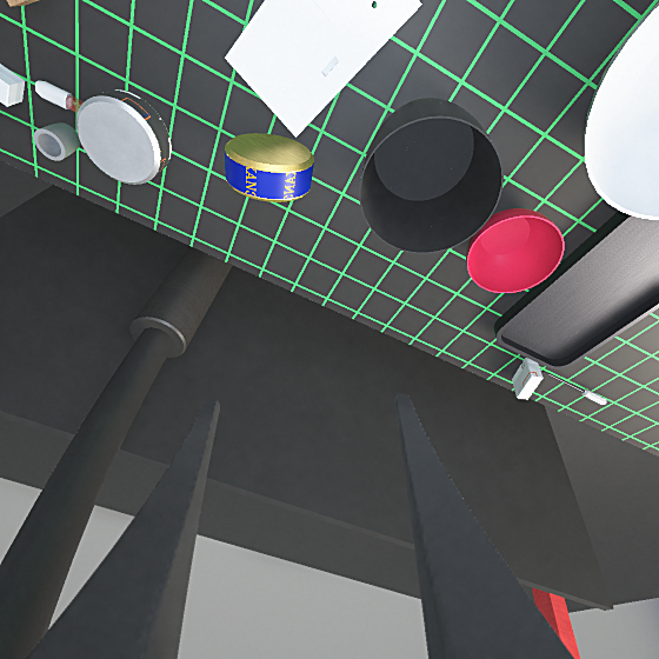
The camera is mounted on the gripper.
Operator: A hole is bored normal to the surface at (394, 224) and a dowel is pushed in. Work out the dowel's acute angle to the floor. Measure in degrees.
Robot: around 3°
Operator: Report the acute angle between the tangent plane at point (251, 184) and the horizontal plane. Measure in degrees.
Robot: around 10°
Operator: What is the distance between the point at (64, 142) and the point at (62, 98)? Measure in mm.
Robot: around 42 millimeters
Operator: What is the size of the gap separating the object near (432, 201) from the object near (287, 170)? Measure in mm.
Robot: around 50 millimeters
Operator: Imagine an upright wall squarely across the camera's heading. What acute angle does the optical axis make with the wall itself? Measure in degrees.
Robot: around 43°
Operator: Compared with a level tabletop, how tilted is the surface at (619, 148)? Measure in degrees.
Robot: around 41°
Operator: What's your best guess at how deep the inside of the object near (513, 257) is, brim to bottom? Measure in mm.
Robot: around 47 millimeters
